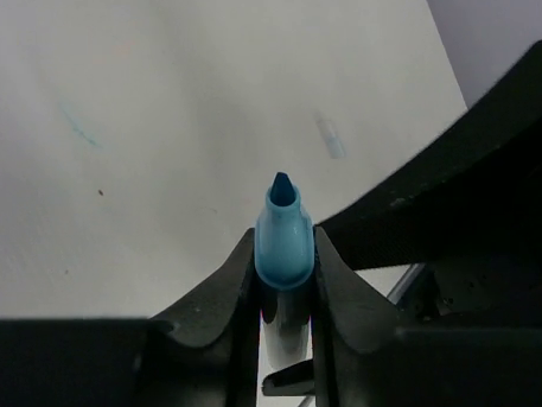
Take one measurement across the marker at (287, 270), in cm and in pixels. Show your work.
Physical span ≈ 1.3 cm
Edge pixels: (256, 270), (312, 270)
Span in pixels = 312 − 256 = 56 px
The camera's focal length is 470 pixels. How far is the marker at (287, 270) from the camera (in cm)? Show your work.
Distance from the camera = focal length × physical span ÷ span in pixels = 470 × 1.3 ÷ 56 = 10.9 cm
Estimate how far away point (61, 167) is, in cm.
26.2
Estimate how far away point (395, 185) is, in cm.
15.3
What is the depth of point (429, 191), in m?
0.146
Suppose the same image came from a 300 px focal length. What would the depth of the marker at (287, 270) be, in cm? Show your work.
Distance from the camera = focal length × physical span ÷ span in pixels = 300 × 1.3 ÷ 56 = 7.0 cm
